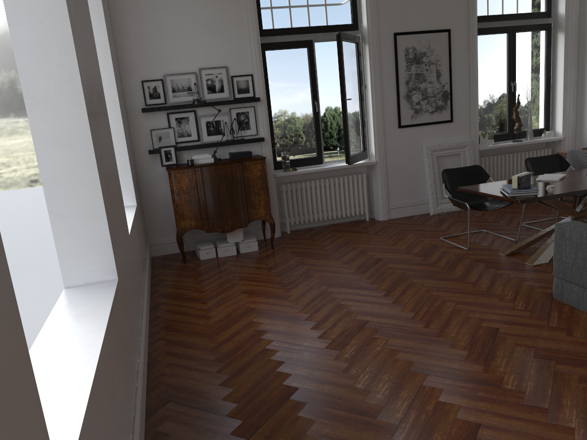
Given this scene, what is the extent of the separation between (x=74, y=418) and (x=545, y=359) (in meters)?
2.92

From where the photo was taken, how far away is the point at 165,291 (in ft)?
17.8

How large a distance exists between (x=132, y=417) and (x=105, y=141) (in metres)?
1.83

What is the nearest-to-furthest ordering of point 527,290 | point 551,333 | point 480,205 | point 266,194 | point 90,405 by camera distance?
point 90,405 < point 551,333 < point 527,290 < point 480,205 < point 266,194

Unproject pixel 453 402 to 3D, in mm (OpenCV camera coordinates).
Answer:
(931, 1000, 2964)

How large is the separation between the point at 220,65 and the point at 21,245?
21.3 feet

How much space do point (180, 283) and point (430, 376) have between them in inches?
127

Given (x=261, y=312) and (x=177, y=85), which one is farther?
(x=177, y=85)

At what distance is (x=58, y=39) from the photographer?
266 centimetres

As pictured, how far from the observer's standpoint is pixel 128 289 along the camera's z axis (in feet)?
11.4

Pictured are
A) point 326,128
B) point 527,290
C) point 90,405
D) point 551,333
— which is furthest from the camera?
point 326,128

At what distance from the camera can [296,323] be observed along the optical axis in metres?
4.28

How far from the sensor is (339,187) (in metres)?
7.60

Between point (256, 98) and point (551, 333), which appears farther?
point (256, 98)

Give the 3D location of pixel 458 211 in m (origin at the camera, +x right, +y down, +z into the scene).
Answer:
(2.53, -0.31, 7.77)

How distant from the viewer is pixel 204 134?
6738 millimetres

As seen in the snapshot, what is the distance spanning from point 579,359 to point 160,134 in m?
5.28

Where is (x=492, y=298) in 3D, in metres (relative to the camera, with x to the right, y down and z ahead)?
(1.72, 0.58, 4.39)

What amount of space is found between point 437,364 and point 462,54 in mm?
5583

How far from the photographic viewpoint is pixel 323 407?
305cm

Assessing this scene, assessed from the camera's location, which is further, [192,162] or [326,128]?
[326,128]

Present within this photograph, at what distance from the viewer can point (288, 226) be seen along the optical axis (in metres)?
7.44

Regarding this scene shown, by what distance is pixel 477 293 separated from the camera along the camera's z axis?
453 centimetres
